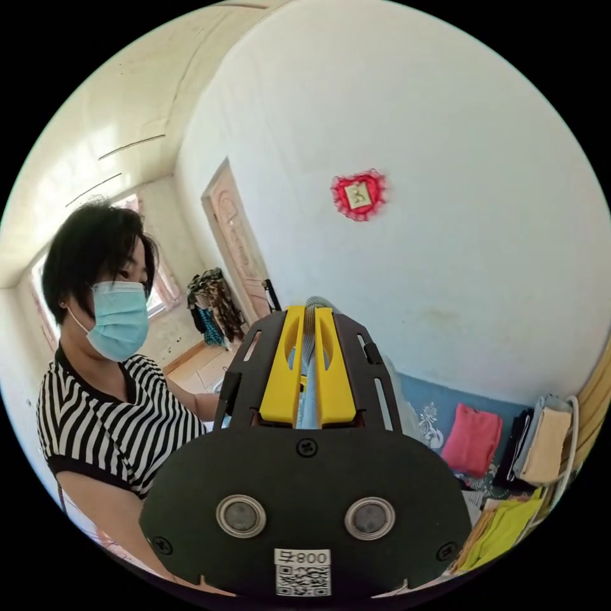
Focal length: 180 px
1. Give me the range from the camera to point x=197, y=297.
about 257.6 cm
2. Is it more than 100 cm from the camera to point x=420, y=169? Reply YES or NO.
NO
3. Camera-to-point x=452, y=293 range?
about 67.9 cm
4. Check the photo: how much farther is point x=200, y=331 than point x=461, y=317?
about 245.7 cm
